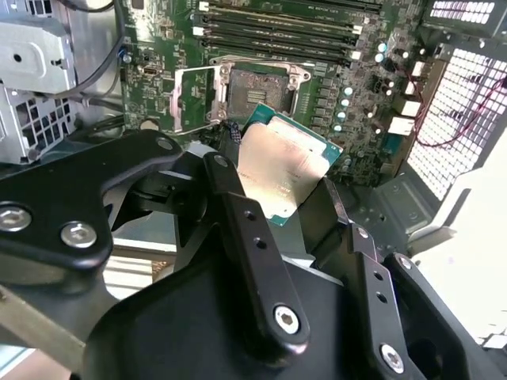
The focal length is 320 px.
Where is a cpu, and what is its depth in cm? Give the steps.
Pixel: (279, 169)
Endpoints: (239, 145), (313, 189)
Size in pixels = √((313 − 239)² + (189 − 145)²) = 86 px
Real size ≈ 4.3 cm
Distance from the camera = focal length × real size ÷ size in pixels = 320 × 4.3 ÷ 86 = 16.0 cm
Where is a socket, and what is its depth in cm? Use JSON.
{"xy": [249, 95], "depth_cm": 32.9}
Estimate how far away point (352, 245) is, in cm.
11.2
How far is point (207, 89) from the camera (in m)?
0.329
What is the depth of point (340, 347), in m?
0.073
